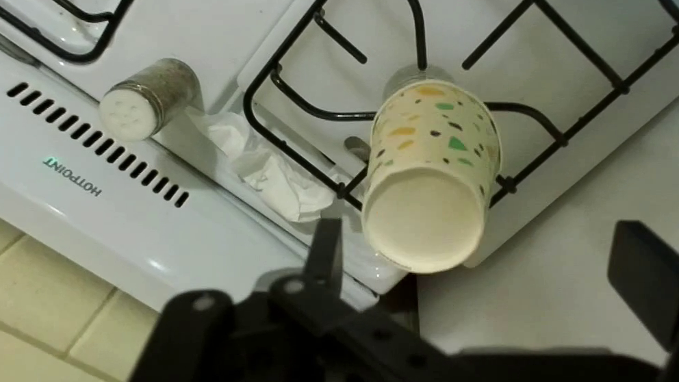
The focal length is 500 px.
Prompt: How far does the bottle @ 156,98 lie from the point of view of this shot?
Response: Around 38 centimetres.

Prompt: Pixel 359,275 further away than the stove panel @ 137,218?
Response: yep

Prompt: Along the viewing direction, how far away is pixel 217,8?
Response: The depth is 42 centimetres.

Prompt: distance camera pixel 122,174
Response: Estimated at 44 centimetres.

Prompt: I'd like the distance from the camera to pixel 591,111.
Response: I'd say 41 centimetres.

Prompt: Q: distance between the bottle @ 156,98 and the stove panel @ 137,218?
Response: They're about 11 centimetres apart.

